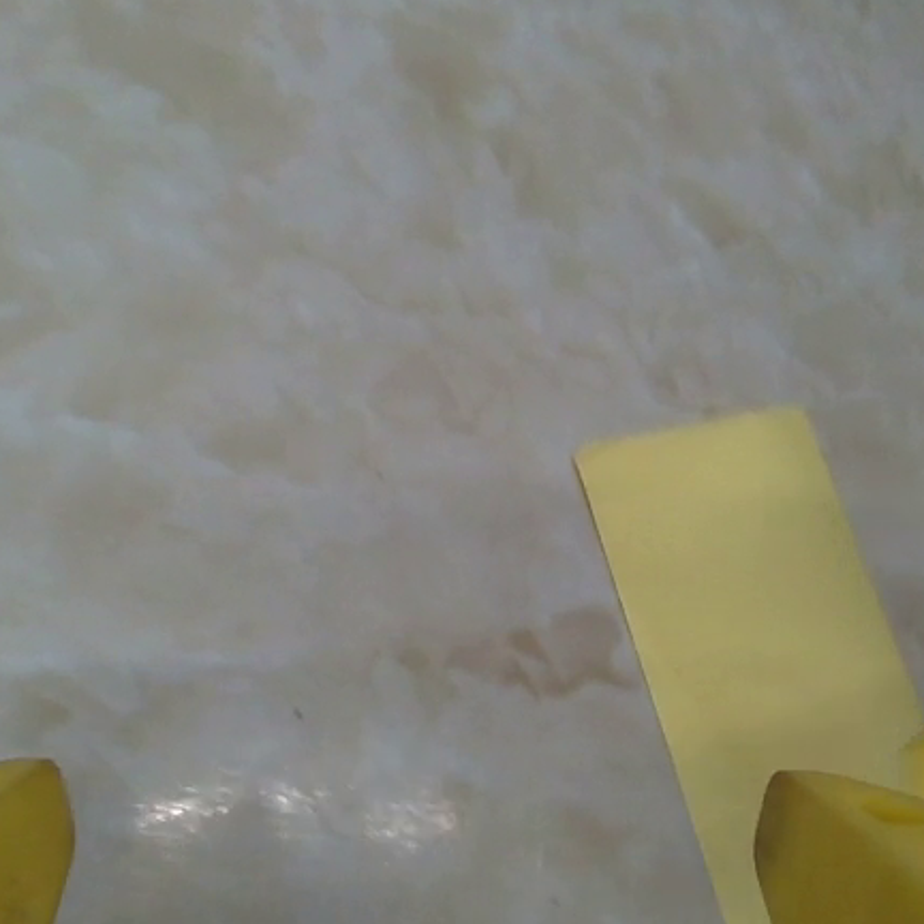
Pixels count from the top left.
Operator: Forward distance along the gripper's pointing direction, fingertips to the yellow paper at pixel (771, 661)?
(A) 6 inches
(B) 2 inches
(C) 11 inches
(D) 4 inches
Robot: A
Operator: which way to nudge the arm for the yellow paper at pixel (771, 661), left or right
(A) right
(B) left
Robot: A
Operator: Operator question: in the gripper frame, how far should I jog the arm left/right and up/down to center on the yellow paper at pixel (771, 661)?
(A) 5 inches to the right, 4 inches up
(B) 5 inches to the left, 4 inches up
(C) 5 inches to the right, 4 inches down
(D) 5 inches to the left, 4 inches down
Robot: C
